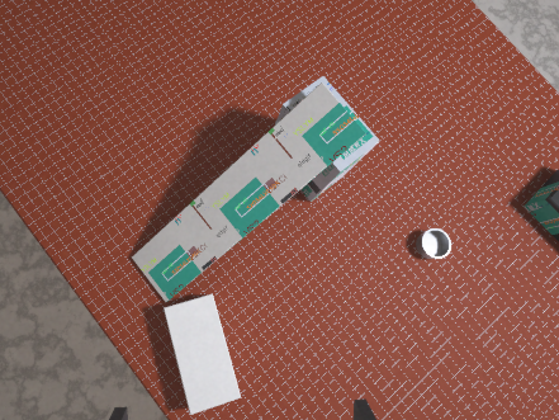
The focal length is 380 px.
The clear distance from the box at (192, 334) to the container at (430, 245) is 8in.
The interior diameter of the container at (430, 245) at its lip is 1in.
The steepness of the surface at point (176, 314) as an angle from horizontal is 0°.
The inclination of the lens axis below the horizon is 71°.
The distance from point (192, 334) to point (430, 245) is 10in.
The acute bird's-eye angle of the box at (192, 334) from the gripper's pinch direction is 75°.
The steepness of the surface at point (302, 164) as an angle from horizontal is 27°.
